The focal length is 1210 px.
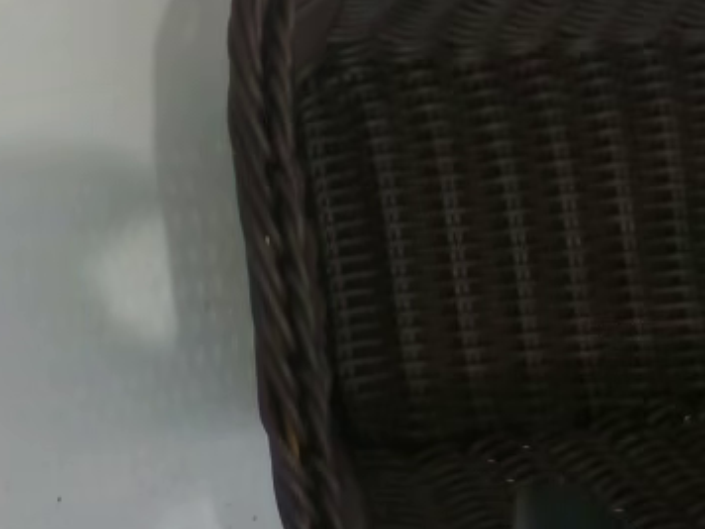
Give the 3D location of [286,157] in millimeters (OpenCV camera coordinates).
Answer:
(-17, -27, 309)

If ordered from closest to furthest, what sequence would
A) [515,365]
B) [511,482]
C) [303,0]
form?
[303,0]
[511,482]
[515,365]

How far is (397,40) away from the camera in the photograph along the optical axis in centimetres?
39.3

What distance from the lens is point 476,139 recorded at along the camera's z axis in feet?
1.362

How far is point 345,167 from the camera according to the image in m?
0.401

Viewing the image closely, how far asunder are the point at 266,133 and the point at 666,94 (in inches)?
7.14

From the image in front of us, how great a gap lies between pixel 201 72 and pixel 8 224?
0.263 ft

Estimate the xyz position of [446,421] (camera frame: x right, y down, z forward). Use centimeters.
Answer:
(3.2, 5.3, 40.9)

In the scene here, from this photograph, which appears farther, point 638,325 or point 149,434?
point 638,325

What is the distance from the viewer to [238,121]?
1.012ft

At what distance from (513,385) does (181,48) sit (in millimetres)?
160

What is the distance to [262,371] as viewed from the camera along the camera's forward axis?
1.060 ft

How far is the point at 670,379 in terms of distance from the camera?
431 mm

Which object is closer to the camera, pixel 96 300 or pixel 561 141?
pixel 96 300

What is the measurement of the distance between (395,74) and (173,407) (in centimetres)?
13.3

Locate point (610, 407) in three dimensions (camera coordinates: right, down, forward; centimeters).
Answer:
(9.0, 5.0, 42.5)

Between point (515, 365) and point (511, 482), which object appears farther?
point (515, 365)

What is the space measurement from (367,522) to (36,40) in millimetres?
184

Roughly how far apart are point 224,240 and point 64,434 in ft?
0.269

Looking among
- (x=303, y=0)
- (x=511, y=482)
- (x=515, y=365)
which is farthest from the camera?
(x=515, y=365)

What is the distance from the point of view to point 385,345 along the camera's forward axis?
1.323ft

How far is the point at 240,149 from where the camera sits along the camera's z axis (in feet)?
1.016

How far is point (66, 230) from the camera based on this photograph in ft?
1.284
